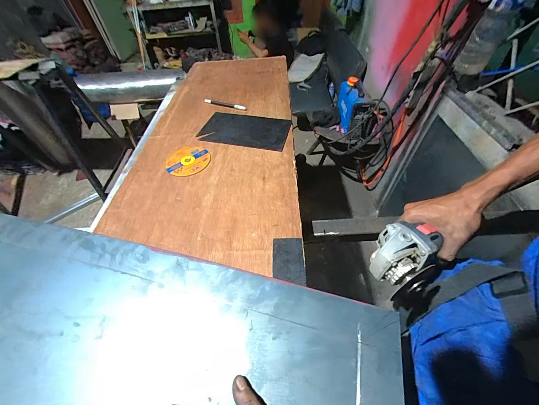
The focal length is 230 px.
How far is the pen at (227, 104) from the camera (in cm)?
70.0
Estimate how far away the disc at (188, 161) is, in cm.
54.1
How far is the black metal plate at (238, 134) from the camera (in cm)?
61.3
